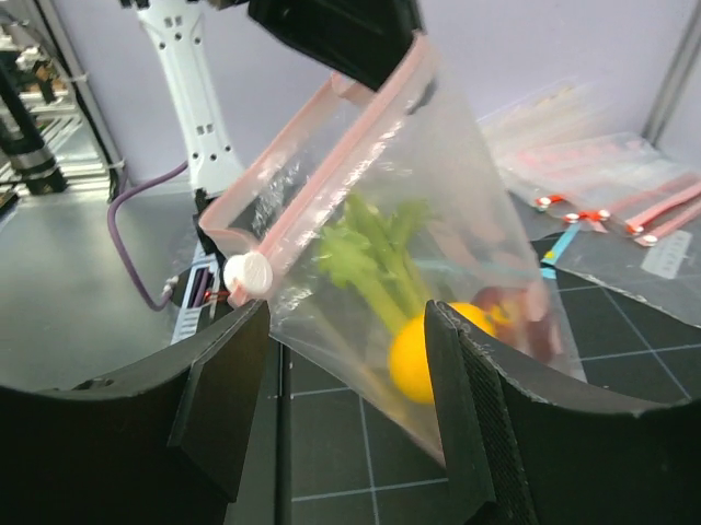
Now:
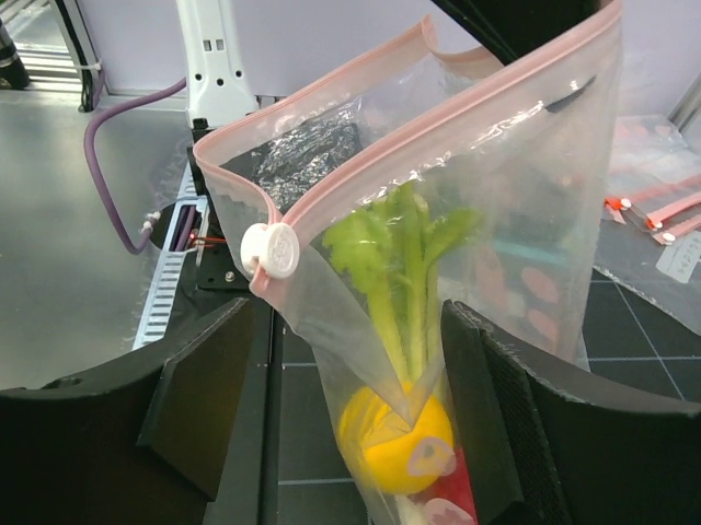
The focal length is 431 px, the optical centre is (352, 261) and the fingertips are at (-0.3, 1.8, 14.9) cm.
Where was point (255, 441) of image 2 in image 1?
[269, 463]
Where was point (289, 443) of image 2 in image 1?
[300, 463]
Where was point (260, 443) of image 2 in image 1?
[273, 465]
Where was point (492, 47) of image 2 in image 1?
[362, 80]
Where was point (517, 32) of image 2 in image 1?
[371, 64]
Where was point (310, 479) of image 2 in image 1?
[320, 494]
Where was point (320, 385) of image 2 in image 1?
[325, 409]
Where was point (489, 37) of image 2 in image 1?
[355, 73]
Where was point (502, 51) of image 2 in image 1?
[369, 82]
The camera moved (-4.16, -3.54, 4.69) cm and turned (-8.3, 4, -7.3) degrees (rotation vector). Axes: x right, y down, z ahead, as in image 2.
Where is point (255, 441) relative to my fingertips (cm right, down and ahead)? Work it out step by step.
In image 1: (269, 463)
Lens distortion: small
Without the rotation = (269, 463) rotated by (8.3, -4, 7.3) degrees = (222, 381)
Disparity in y = 381 - 441 = -60 px
Pixels from centre = 381 - 261 = 120 px
Depth = (focal length * move down - pixels from centre * move ahead) / disparity = (431 * (-3.54) - 120 * 4.69) / (-60) = (-1525.74 - 562.8) / (-60) = -2088.54 / (-60) = 34.8 cm
Right of the camera = (x - centre x) * depth / focal length = (255 - 352) * 34.8 / 431 = -7.8 cm
Down from the camera = (y - centre y) * depth / focal length = (441 - 261) * 34.8 / 431 = 14.5 cm
Offset = (right, down, depth) - fingertips = (-7.8, 14.5, 34.8) - (-0.3, 1.8, 14.9) = (-7.5, 12.7, 19.9) cm
Would the fingertips close on that exact spot? no
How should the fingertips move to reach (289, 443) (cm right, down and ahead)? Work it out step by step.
In image 1: (300, 463)
Lens distortion: small
Without the rotation = (300, 463) rotated by (8.3, -4, 7.3) degrees = (252, 384)
Disparity in y = 384 - 443 = -59 px
Pixels from centre = 384 - 261 = 123 px
Depth = (focal length * move down - pixels from centre * move ahead) / disparity = (431 * (-3.54) - 123 * 4.69) / (-59) = (-1525.74 - 576.87) / (-59) = -2102.61 / (-59) = 35.6 cm
Right of the camera = (x - centre x) * depth / focal length = (289 - 352) * 35.6 / 431 = -5.2 cm
Down from the camera = (y - centre y) * depth / focal length = (443 - 261) * 35.6 / 431 = 15.0 cm
Offset = (right, down, depth) - fingertips = (-5.2, 15.0, 35.6) - (-0.3, 1.8, 14.9) = (-4.9, 13.2, 20.7) cm
Would the fingertips close on that exact spot? no
